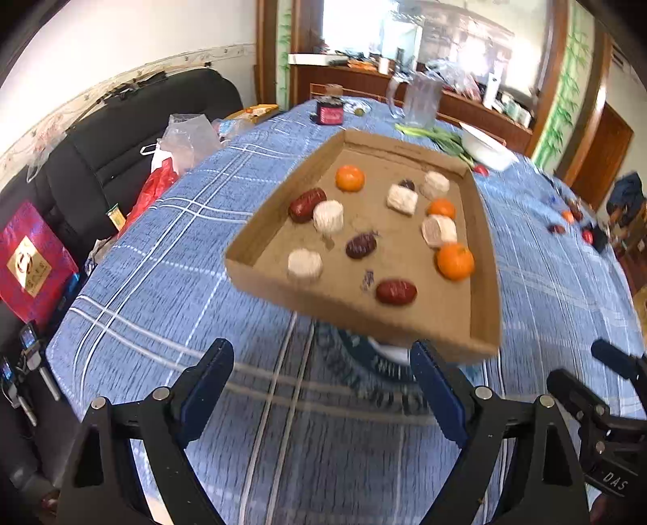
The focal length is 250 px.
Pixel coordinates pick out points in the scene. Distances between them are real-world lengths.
dist point (437,202) to point (308,271) = 16.6 centimeters
farther one between point (308,271) and point (161,393) = point (308,271)
depth of point (437,202) = 24.4 centimeters
point (468,349) distance from lens = 13.2 centimeters
point (232,342) depth value = 16.2 centimeters
point (172,210) distance to camera = 24.0 centimeters
point (168,113) z-depth = 75.4 centimeters
point (161,393) distance from point (232,342) = 9.9 centimeters
